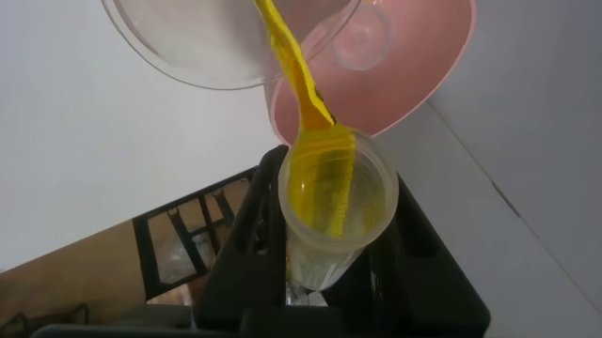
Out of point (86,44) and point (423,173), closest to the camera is point (86,44).
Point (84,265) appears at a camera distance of 208.2 centimetres.
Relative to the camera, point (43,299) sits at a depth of 217.5 centimetres.
